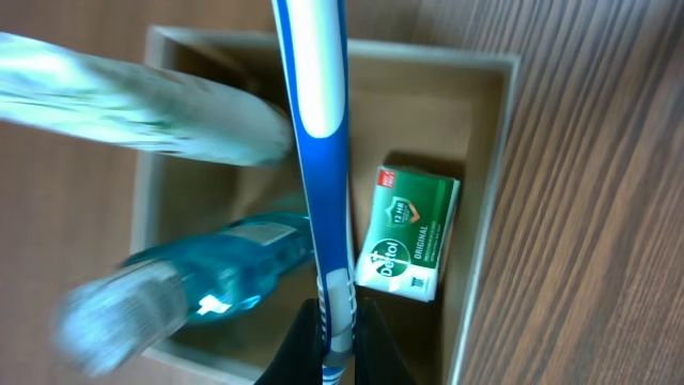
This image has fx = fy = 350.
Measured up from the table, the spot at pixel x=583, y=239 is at 0.0 centimetres.
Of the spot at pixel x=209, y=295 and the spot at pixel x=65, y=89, the spot at pixel x=65, y=89 is higher.
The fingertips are 17.7 centimetres off the table.
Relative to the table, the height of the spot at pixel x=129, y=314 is 17.1 centimetres.
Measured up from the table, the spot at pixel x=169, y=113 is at 16.2 centimetres.
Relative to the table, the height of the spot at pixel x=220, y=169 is 2.5 centimetres.
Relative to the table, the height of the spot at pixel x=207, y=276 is 13.6 centimetres.
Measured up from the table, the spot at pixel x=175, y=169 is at 7.4 centimetres.
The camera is 26.6 centimetres above the table.
